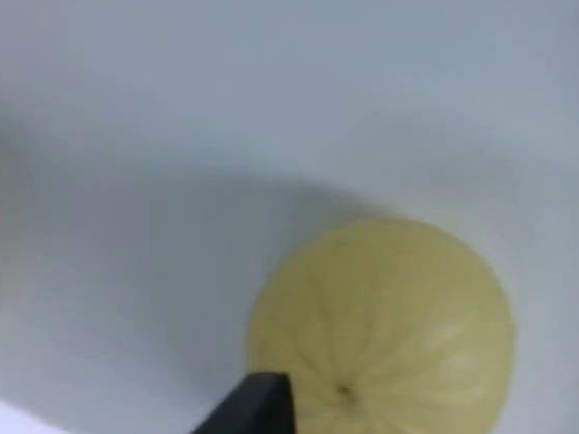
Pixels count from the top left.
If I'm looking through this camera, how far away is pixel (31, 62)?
The depth is 22.0 cm.

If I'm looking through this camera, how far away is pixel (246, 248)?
The depth is 21.9 cm.

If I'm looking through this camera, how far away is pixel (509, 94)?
The depth is 19.9 cm.

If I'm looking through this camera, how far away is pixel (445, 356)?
The depth is 17.7 cm.

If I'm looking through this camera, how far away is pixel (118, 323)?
The depth is 23.1 cm.

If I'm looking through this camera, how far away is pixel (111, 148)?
The depth is 22.1 cm.

